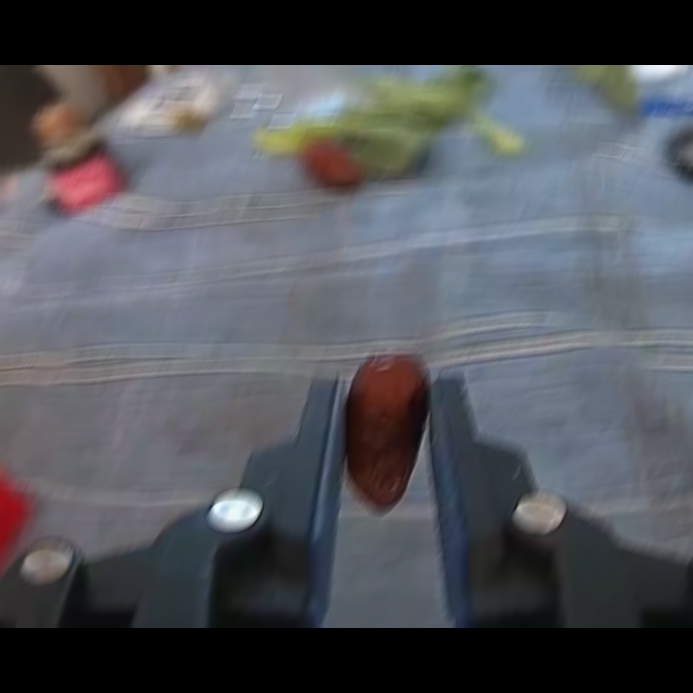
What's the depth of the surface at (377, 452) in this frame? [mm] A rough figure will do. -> 113
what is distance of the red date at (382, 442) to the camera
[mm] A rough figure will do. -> 112
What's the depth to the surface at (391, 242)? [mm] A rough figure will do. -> 310
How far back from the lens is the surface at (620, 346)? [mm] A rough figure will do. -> 224
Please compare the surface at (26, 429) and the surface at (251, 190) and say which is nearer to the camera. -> surface at (26, 429)
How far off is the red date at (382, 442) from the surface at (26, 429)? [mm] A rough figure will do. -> 241
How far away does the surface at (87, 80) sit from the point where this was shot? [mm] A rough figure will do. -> 1455
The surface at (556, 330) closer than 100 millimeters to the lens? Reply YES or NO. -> NO
